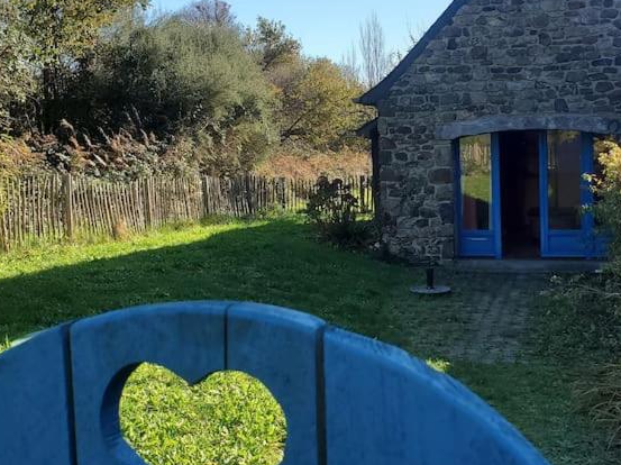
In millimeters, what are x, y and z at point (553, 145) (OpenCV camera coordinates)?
(4109, -1473, 11522)

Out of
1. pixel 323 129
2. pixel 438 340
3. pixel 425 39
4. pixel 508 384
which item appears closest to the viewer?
pixel 508 384

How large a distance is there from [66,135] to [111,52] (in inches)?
119

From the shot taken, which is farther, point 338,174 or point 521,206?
point 338,174

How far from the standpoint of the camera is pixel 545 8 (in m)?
10.9

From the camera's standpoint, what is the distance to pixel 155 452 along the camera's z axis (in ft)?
14.1

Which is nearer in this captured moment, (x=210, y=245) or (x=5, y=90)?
(x=210, y=245)

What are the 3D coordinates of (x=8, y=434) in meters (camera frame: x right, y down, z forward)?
(-0.56, 0.37, 1.41)

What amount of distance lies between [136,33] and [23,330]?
16975 mm

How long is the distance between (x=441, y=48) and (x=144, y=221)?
6.61m

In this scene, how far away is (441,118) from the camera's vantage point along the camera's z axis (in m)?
11.6

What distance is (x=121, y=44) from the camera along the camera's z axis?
21326 millimetres

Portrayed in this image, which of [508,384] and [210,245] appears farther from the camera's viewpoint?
[210,245]

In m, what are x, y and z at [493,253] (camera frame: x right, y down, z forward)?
(3.15, 0.36, 11.89)

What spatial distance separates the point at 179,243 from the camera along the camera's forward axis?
40.5 feet

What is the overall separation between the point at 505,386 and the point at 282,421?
1916 mm

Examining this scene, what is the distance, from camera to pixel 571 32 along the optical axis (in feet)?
35.5

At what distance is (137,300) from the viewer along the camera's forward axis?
7.60 metres

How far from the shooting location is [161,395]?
5177 mm

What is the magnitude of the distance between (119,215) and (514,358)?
8846 millimetres

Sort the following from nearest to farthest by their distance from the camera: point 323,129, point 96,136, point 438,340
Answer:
point 438,340, point 96,136, point 323,129

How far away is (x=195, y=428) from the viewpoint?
4.70 metres

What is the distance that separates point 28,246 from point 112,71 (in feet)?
36.7
